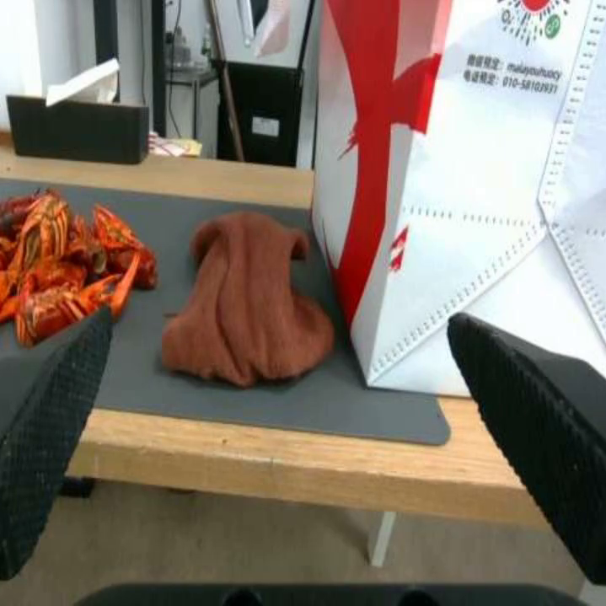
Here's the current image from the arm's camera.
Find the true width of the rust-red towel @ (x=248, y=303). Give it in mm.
Roughly 114 millimetres.
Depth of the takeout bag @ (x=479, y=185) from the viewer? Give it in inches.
The takeout bag @ (x=479, y=185) sits about 9.7 inches away.
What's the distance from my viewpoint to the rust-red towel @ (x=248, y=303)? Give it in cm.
I'd estimate 28.8 centimetres.
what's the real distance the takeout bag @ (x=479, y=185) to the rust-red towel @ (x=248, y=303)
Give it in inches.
Looks like 6.1 inches.
